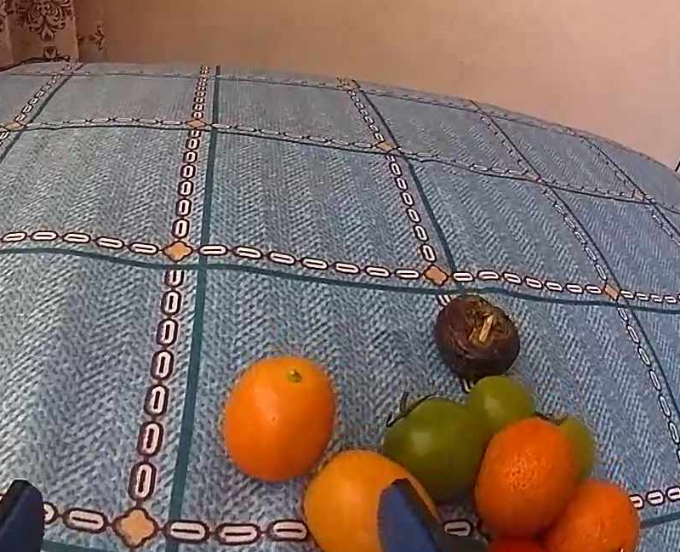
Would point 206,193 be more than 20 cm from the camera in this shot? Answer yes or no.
Yes.
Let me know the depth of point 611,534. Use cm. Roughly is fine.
Roughly 14 cm.
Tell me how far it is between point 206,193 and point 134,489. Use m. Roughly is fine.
Roughly 0.16 m.
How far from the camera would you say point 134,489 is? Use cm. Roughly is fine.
Roughly 14 cm.
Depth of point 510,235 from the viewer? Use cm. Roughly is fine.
Roughly 31 cm.
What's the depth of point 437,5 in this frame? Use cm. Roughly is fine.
Roughly 100 cm.
